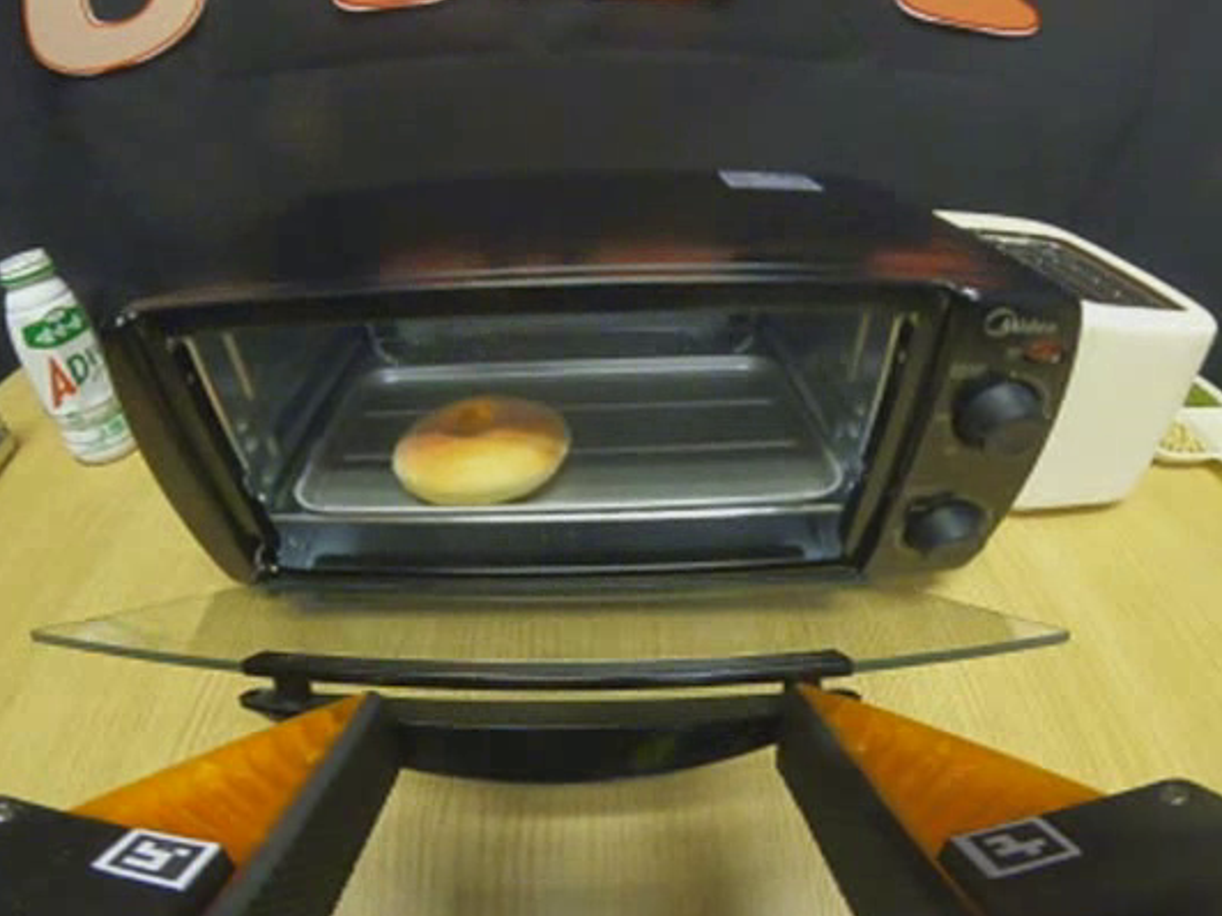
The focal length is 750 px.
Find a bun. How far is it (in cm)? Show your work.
Position in the image: (482, 447)
Endpoints: (394, 452), (569, 452)
Apparent span = 569 - 394 = 175 px
True span: about 7.8 cm
Depth = focal length * true span / apparent span = 750 * 7.8 / 175 = 33.4 cm
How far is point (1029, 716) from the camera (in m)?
0.27
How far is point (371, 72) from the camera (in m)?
0.63
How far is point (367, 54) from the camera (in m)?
0.61
